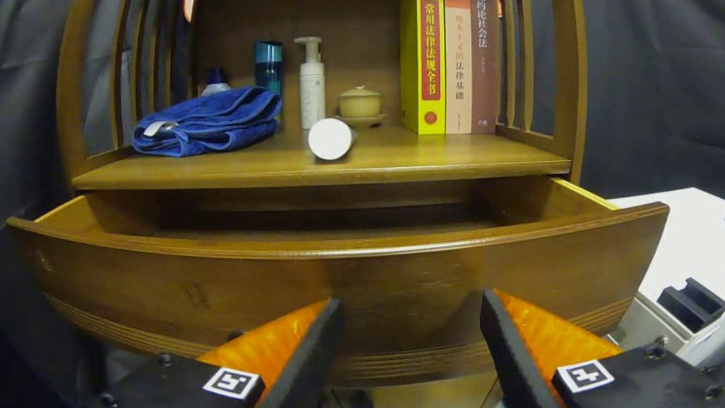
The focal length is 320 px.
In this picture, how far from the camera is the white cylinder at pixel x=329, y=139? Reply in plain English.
About 28 centimetres.

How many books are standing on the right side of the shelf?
There are three books.

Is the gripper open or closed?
It is open.

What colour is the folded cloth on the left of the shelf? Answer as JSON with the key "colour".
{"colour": "blue"}

